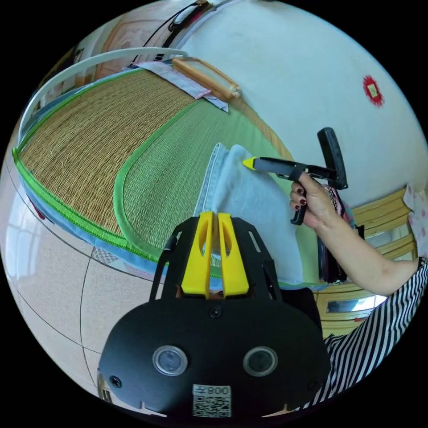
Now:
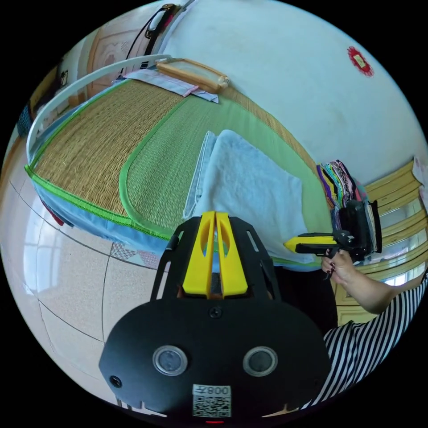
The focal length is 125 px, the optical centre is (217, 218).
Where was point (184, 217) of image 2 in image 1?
hidden
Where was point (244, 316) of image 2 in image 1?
on the gripper
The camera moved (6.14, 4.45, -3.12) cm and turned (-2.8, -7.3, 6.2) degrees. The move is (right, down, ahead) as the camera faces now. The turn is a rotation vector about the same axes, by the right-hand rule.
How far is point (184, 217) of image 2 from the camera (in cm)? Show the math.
Match in image 1: hidden, so can't triangulate
Depth by eye ≈ 30.8 cm
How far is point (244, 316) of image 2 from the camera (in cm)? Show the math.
Match in image 1: it moves with the camera, so can't triangulate
Depth by eye ≈ 4.5 cm
